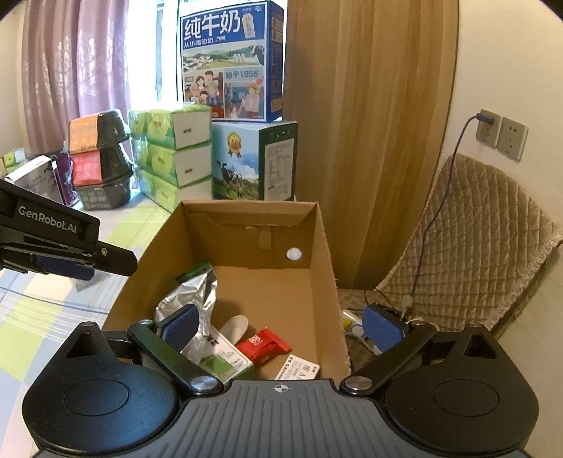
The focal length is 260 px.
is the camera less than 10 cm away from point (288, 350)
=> No
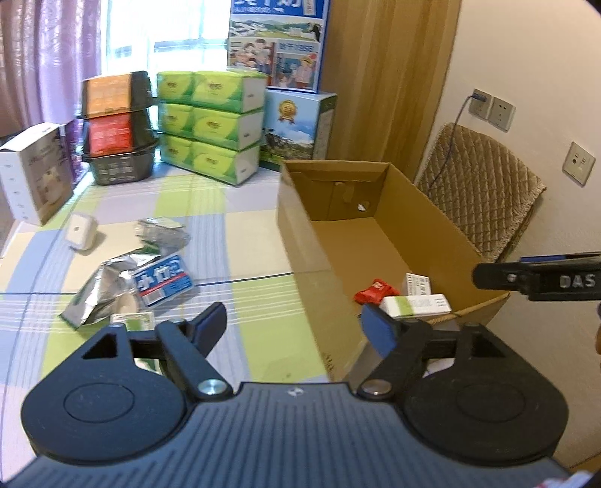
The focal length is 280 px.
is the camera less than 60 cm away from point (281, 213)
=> Yes
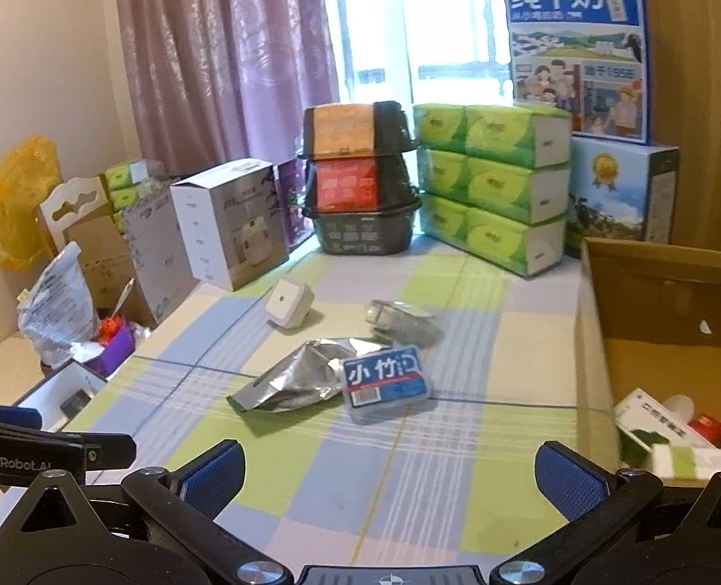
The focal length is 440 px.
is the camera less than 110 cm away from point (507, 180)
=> Yes
